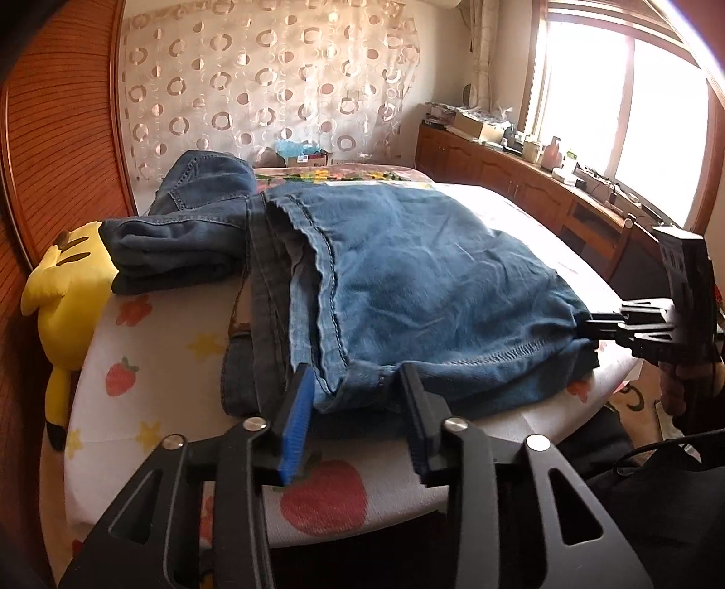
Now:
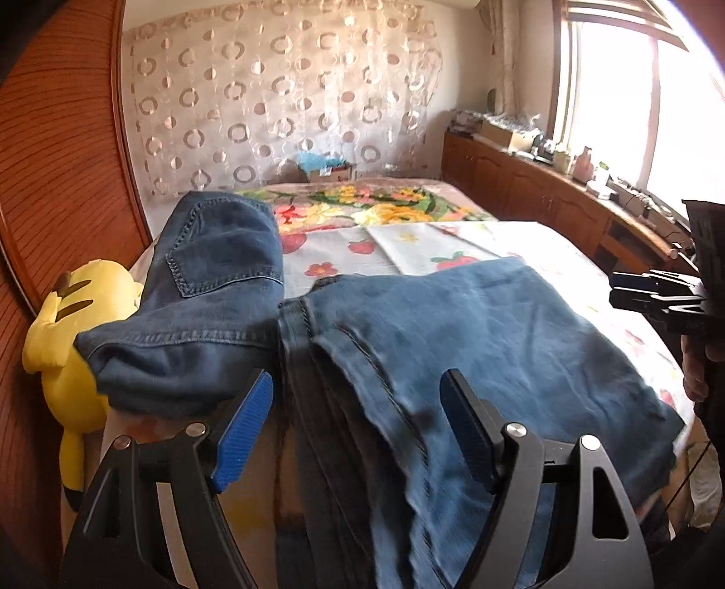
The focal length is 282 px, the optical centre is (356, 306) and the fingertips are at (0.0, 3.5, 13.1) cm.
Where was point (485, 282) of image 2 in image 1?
[401, 198]
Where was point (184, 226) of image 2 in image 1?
[183, 174]
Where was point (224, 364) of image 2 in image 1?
[210, 231]
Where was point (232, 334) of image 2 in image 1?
[217, 218]
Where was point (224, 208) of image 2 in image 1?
[214, 161]
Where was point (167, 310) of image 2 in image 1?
[171, 213]
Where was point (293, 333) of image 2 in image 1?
[255, 206]
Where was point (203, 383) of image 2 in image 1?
[195, 238]
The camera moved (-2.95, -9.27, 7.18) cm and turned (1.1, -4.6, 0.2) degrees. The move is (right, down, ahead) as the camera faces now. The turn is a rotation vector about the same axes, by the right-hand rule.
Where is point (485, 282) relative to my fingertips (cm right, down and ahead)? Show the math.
Same point in image 1: (401, 198)
Lens distortion: too large to triangulate
Estimated depth ≈ 22.2 cm
Right of the camera ≈ 11.0 cm
Down from the camera ≈ -2.0 cm
Offset = (right, down, depth) - fingertips = (11.0, -2.0, 22.2) - (0.0, 3.5, 13.1) = (11.0, -5.5, 9.1) cm
Between the fingers? no
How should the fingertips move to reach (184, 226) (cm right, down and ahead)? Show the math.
Same point in image 1: (183, 174)
Lens distortion: too large to triangulate
Estimated depth ≈ 26.4 cm
Right of the camera ≈ -19.2 cm
Down from the camera ≈ -9.0 cm
Offset = (right, down, depth) - fingertips = (-19.2, -9.0, 26.4) - (0.0, 3.5, 13.1) = (-19.2, -12.5, 13.3) cm
Between the fingers? no
